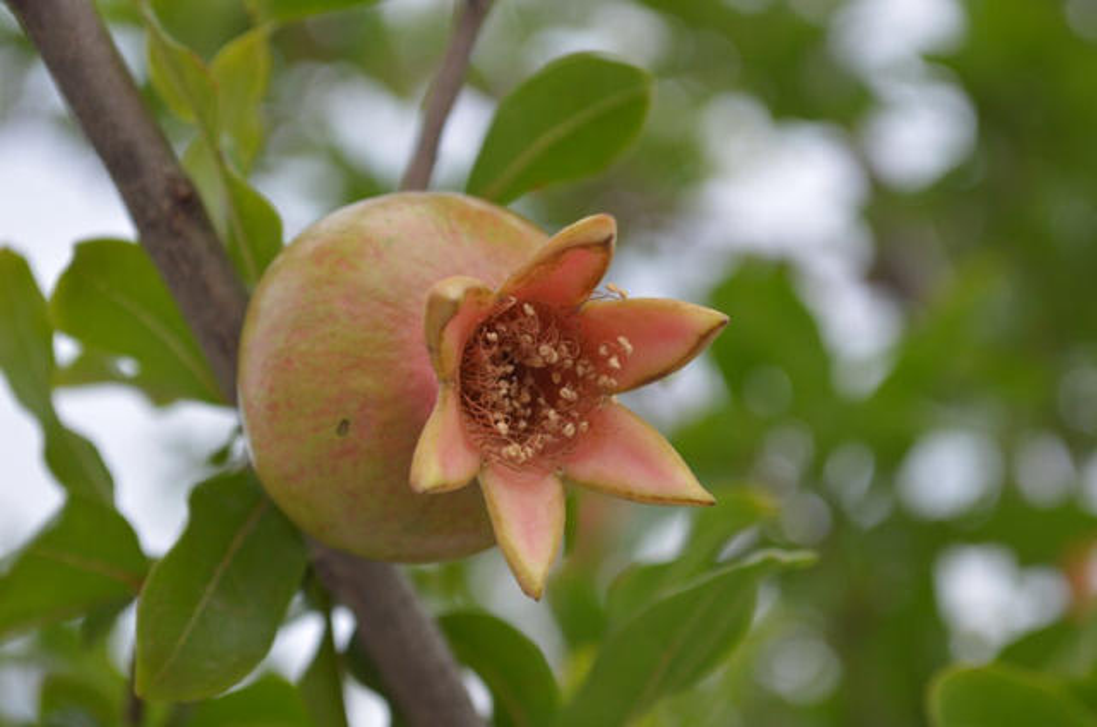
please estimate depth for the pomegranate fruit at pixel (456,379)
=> 10.7in.
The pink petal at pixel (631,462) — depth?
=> 10.9in.
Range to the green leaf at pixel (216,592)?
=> 11.9in.
